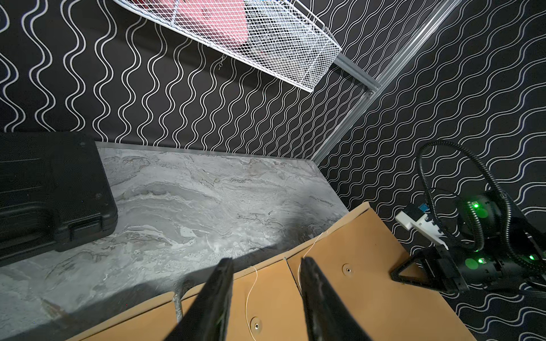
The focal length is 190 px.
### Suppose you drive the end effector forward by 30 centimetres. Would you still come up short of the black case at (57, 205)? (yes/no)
No.

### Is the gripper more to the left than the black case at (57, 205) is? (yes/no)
No.

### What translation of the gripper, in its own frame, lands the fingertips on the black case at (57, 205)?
Left 28.7 centimetres, down 7.9 centimetres and forward 14.4 centimetres.

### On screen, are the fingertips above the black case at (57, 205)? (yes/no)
No.

